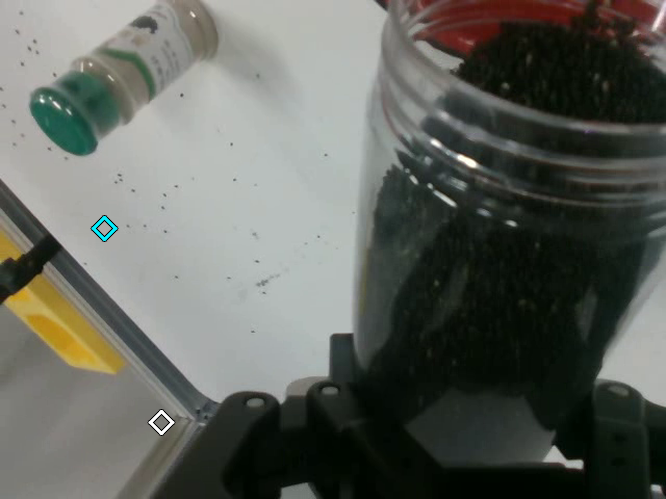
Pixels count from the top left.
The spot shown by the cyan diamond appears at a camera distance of 60.0 cm.
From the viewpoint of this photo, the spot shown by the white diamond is 111.2 cm away.
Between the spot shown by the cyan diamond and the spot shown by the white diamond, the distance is 61.2 cm.
